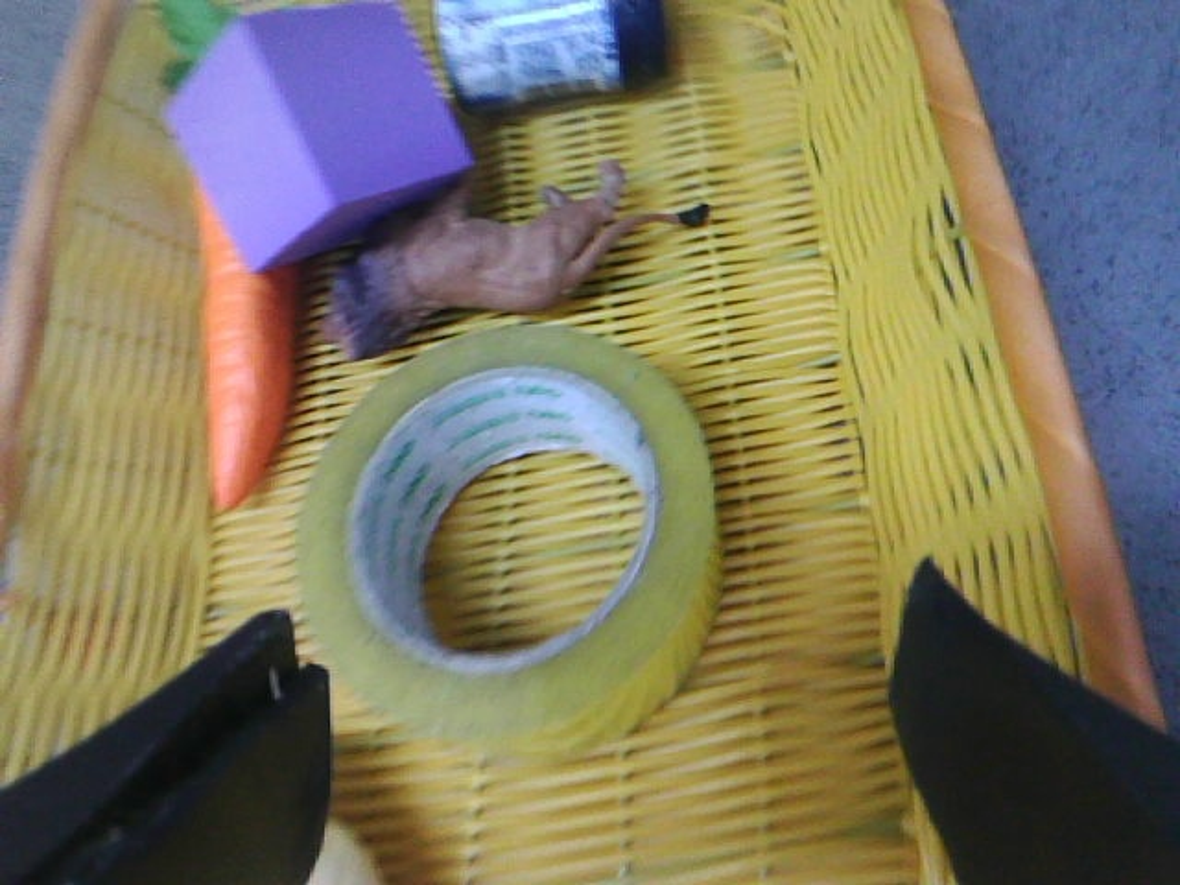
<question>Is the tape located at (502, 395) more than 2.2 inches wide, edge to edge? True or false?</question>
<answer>true</answer>
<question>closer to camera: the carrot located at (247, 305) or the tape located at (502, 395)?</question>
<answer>It looks like the tape is nearer.</answer>
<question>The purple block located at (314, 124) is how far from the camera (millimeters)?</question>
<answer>I'd say 267 millimeters.</answer>
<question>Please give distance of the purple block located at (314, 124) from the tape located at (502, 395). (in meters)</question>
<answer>About 0.097 meters apart.</answer>
